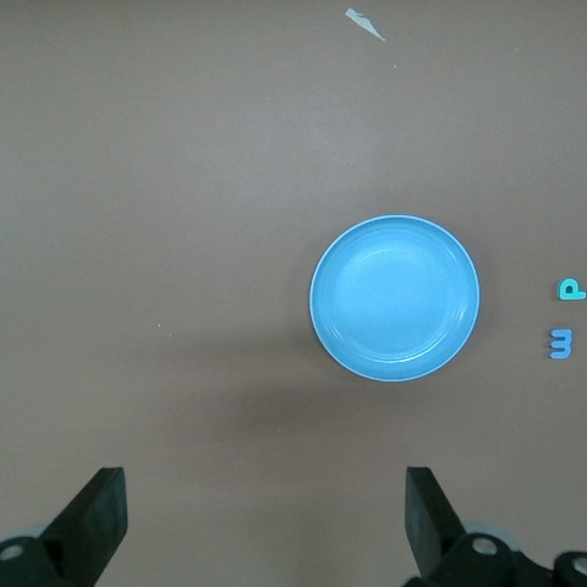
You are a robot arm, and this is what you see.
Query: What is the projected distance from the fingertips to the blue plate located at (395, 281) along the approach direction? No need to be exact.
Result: 0.41 metres forward.
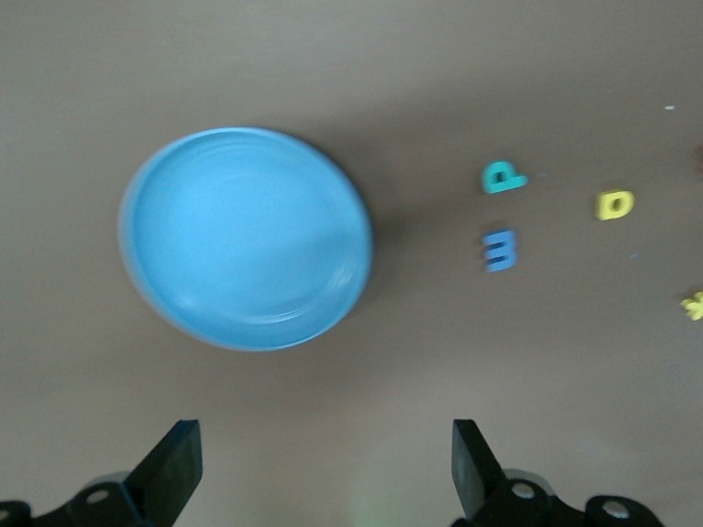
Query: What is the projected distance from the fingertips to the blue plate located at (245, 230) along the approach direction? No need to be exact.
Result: 0.20 metres forward.
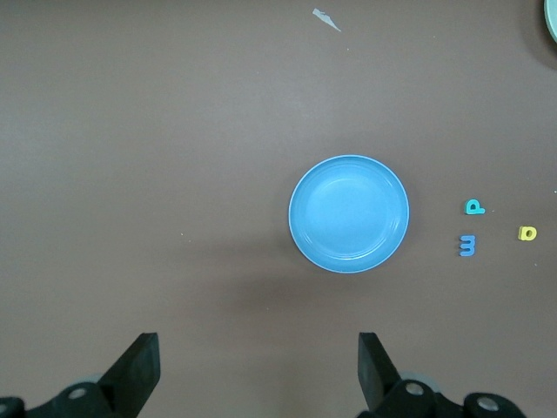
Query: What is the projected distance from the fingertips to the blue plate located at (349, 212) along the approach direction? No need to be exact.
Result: 0.41 metres forward.
